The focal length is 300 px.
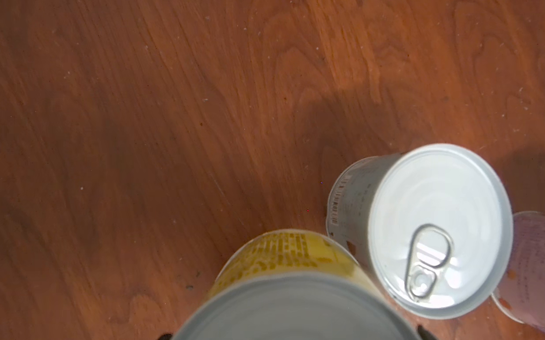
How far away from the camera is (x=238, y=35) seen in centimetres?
18.8

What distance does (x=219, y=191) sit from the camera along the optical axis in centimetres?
18.2

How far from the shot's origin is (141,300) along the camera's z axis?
0.17m

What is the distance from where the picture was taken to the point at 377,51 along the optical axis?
19.8 centimetres

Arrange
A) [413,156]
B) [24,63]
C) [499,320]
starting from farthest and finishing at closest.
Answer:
[499,320], [24,63], [413,156]

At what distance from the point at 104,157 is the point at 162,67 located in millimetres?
58

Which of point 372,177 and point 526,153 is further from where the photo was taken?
point 526,153

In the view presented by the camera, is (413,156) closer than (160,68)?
Yes

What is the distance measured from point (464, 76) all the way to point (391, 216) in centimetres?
14.0

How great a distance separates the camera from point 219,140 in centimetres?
18.4

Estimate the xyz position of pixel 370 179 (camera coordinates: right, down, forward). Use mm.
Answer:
(47, 5, 139)

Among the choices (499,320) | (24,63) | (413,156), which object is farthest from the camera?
(499,320)

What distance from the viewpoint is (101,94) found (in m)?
0.18

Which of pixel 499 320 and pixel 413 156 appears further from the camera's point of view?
pixel 499 320

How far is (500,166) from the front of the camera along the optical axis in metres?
0.20

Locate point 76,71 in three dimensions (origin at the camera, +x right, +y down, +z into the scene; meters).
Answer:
(-0.109, -0.052, 0.177)

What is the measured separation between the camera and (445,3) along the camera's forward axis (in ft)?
0.68

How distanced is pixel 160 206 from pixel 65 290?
6.3 cm

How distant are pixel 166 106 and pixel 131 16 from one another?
5.2 centimetres

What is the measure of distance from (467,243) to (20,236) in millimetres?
230

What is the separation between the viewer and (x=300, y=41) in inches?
7.58

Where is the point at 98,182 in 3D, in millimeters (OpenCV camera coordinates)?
(-96, 7, 175)

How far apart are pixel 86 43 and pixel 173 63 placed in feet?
0.15
